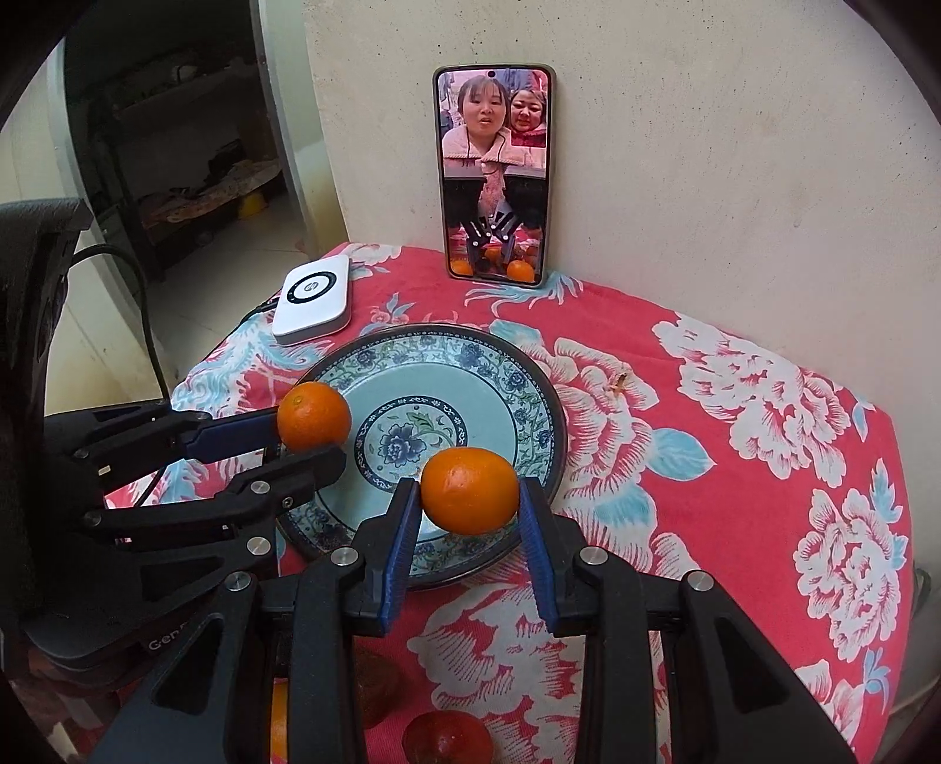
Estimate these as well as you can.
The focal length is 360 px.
Imagine someone sliding the red flowered cloth near (713, 455) over to the bigger orange near (469, 486). Right or left, in the image?
left

Is the phone near (494, 112) supposed to come closer to the camera or go farther from the camera to get to the bigger orange near (469, 486)?
closer

The bigger orange near (469, 486) stays put while the blue-patterned plate near (423, 388) is moved to it. Is that move closer to the camera or farther from the camera?
closer

